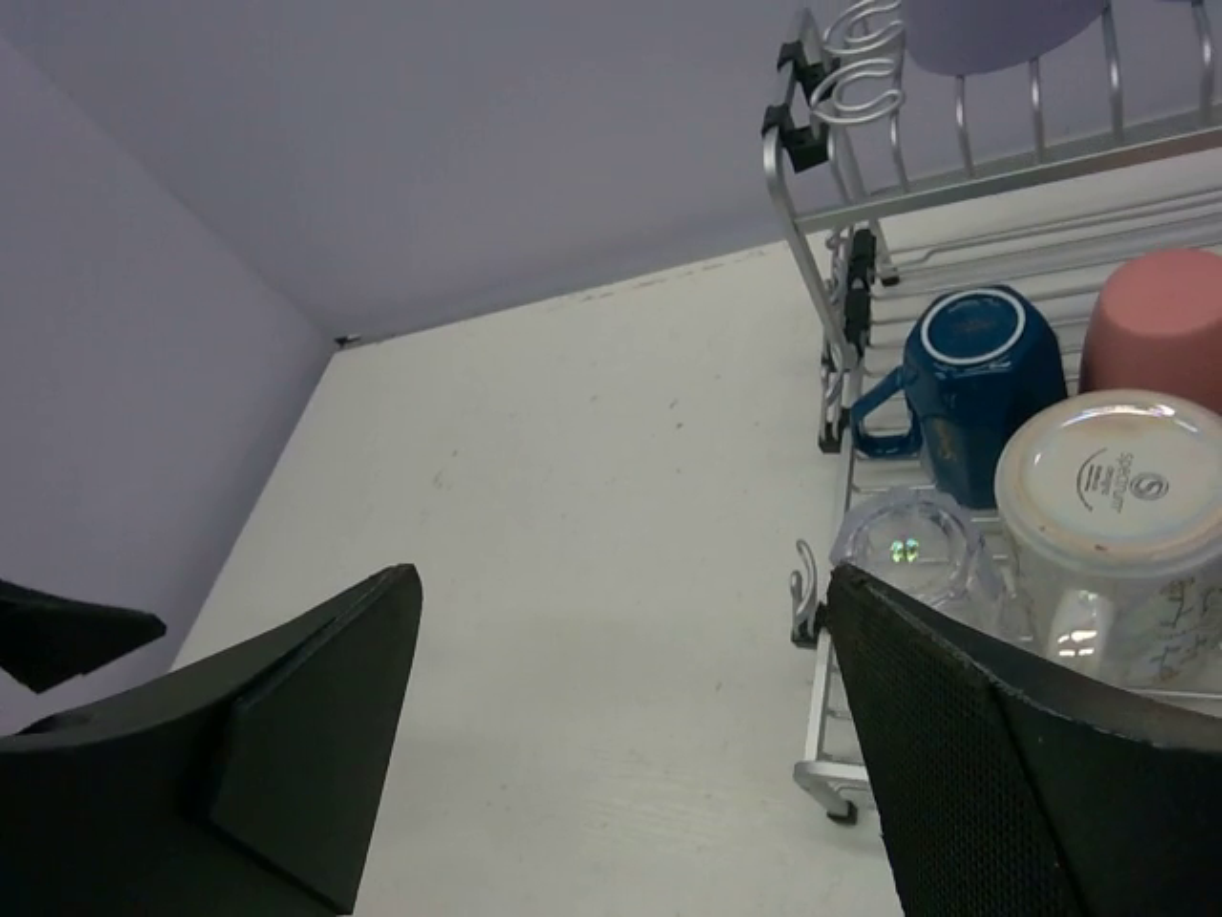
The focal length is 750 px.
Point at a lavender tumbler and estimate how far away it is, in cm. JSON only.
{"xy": [957, 37], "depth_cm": 32.1}
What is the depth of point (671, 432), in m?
0.64
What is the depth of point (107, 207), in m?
0.83
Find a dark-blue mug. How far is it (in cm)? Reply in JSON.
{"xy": [982, 371], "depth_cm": 34.4}
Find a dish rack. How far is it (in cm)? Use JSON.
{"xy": [837, 71], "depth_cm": 36.6}
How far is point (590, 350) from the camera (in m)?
0.75
